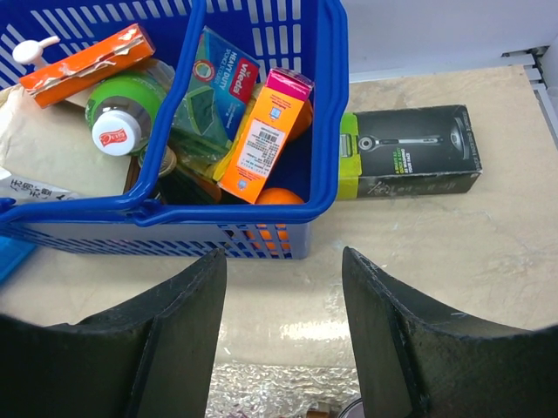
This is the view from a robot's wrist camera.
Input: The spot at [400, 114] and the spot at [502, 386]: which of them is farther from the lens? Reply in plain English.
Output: Ranking the spot at [400, 114] and the spot at [502, 386] by depth, the farther comes out as the spot at [400, 114].
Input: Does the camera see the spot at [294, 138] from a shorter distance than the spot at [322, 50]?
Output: no
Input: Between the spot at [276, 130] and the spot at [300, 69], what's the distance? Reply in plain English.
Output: distance from the spot at [276, 130] to the spot at [300, 69] is roughly 0.16 meters
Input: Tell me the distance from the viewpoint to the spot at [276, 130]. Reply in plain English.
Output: Seen from the camera, the spot at [276, 130] lies at a depth of 0.33 meters.
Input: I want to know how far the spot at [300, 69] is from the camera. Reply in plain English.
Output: The distance between the camera and the spot at [300, 69] comes out to 0.44 meters.
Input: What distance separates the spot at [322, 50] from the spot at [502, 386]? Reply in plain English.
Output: The spot at [322, 50] and the spot at [502, 386] sit about 0.29 meters from each other.
